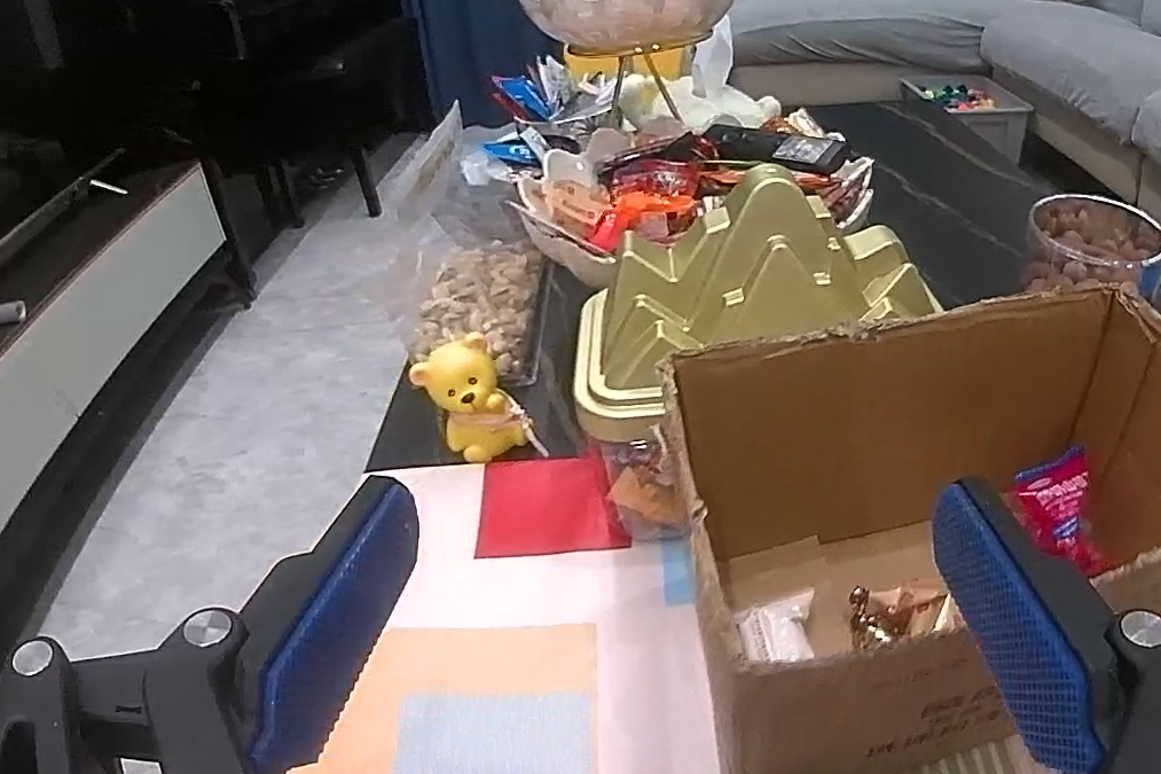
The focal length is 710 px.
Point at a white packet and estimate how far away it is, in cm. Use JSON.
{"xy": [776, 631], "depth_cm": 29.1}
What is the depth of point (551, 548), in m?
0.395
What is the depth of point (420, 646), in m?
0.337
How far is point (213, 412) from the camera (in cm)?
119.0
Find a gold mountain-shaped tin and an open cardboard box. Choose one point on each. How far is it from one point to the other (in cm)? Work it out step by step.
Gold mountain-shaped tin: pixel (753, 270), depth ~ 34.3 cm
Open cardboard box: pixel (868, 705), depth ~ 19.0 cm
Offset in the image plane ~ 14.3 cm
Depth offset = 34.3 - 19.0 = 15.3 cm
Straight-line distance = sqrt(offset in the image plane**2 + depth offset**2) = sqrt(14.3**2 + 15.3**2) = 20.9 cm
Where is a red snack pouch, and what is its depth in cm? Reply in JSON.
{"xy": [1057, 510], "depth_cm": 31.5}
